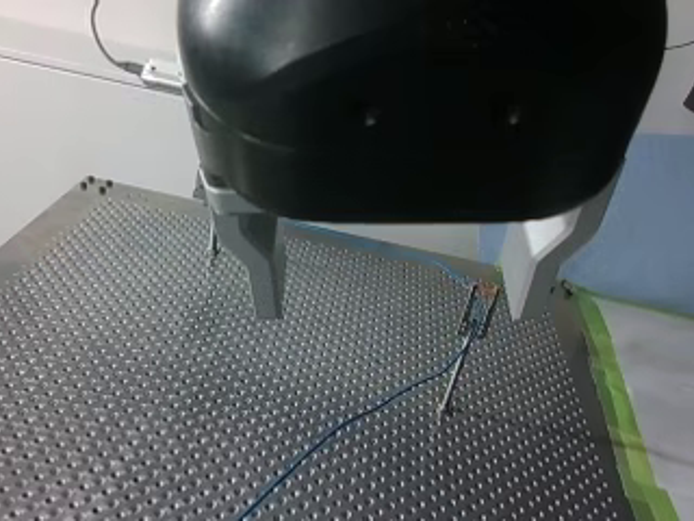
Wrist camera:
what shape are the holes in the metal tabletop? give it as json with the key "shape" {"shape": "round"}
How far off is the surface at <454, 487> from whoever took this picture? 651 mm
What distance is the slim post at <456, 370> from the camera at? 727 mm
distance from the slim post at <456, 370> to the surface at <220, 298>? 325 mm
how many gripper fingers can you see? two fingers
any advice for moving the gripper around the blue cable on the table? keep the fingers clear of the cable so they don't snag or tug it.
